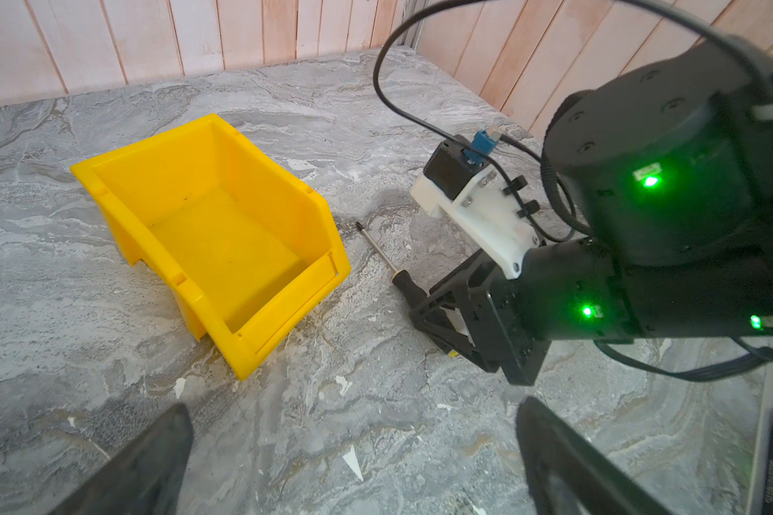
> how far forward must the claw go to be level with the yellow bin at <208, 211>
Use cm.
The yellow bin at <208, 211> is 24.2 centimetres ahead.
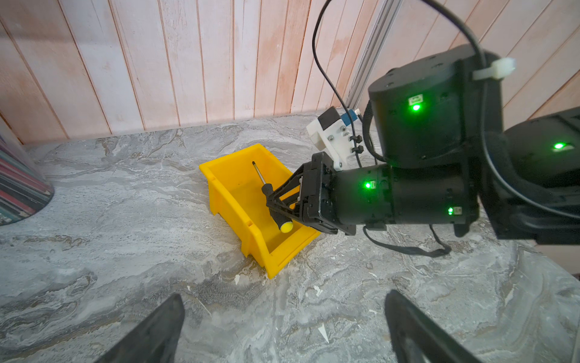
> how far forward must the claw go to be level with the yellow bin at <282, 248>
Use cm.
The yellow bin at <282, 248> is 15.7 centimetres ahead.
